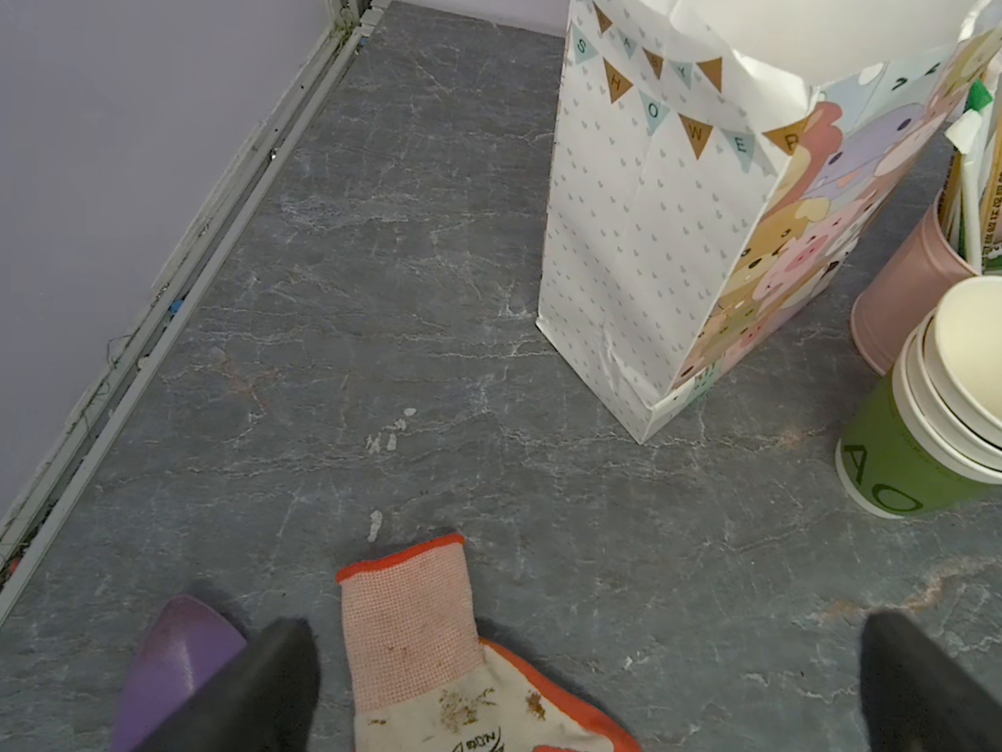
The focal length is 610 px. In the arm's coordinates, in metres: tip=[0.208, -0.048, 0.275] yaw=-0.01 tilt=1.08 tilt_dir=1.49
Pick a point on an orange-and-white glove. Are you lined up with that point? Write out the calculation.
Orange-and-white glove: at (464, 718)
Where the gripper would land, going straight down: (509, 728)
Offset right in the picture: about -0.022 m
Offset up in the picture: about 0.004 m
Picture right, in the arm's axes = (cos(yaw), sin(yaw)) = (cos(-0.01), sin(-0.01)) = (1.000, -0.010)
Picture up, in the arm's axes = (-sin(yaw), cos(yaw)) = (0.010, 1.000)
Move = offset right * picture right + offset up * picture up = -0.022 * (1.000, -0.010) + 0.004 * (0.010, 1.000) = (-0.022, 0.004) m
Target = tip + move = (0.208, -0.048) + (-0.022, 0.004) = (0.186, -0.044) m
Length of the move = sqrt((-0.022)^2 + 0.004^2) = 0.022 m
Lined up (within 0.02 m)? 0.022 >= 0.02, so no
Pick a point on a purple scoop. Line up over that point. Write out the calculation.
Purple scoop: at (190, 643)
Where the gripper would land, going straight down: (509, 728)
Offset right in the picture: about -0.161 m
Offset up in the picture: about 0.033 m
Picture right, in the arm's axes = (cos(yaw), sin(yaw)) = (cos(-0.01), sin(-0.01)) = (1.000, -0.010)
Picture up, in the arm's axes = (-sin(yaw), cos(yaw)) = (0.010, 1.000)
Move = offset right * picture right + offset up * picture up = -0.161 * (1.000, -0.010) + 0.033 * (0.010, 1.000) = (-0.161, 0.035) m
Target = tip + move = (0.208, -0.048) + (-0.161, 0.035) = (0.047, -0.013) m
Length of the move = sqrt((-0.161)^2 + 0.035^2) = 0.165 m
Lined up before moving (within 0.02 m)? 0.165 >= 0.02, so no
